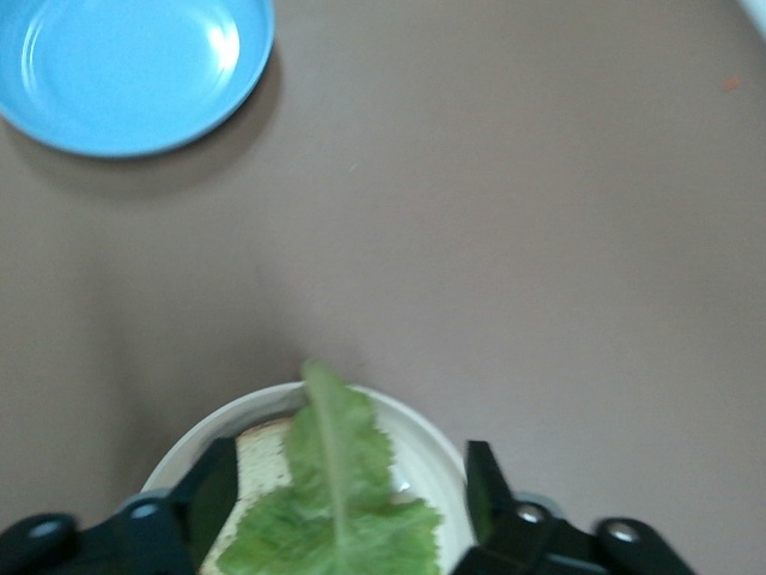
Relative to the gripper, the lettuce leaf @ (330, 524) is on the left.
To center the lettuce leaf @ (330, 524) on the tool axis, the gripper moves 0.017 m left and 0.069 m down.
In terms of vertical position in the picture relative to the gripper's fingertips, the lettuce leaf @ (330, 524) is further down.
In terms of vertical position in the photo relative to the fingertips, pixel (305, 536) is further down.
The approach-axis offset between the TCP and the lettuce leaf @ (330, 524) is 0.065 m.
